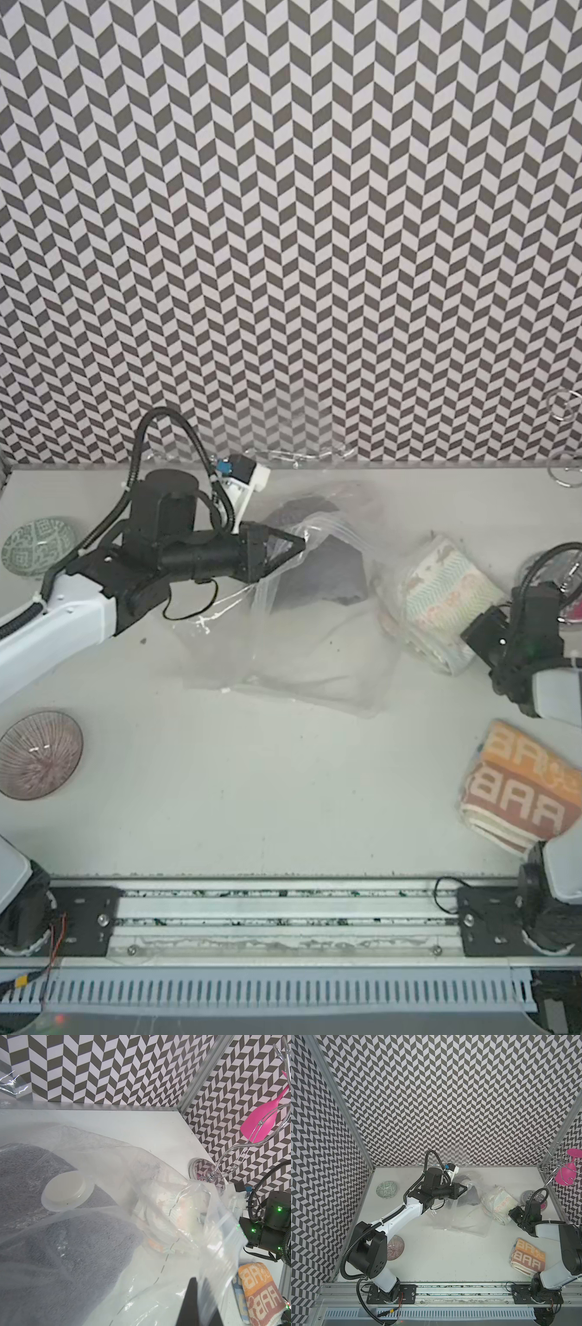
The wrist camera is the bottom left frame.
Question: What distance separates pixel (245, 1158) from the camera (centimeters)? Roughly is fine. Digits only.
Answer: 58

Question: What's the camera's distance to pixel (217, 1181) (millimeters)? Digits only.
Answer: 527

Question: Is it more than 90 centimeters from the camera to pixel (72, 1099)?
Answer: No

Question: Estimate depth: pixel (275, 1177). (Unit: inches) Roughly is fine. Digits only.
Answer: 20

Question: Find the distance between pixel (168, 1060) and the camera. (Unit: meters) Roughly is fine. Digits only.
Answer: 0.50

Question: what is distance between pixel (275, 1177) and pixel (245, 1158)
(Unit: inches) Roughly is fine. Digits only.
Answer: 5

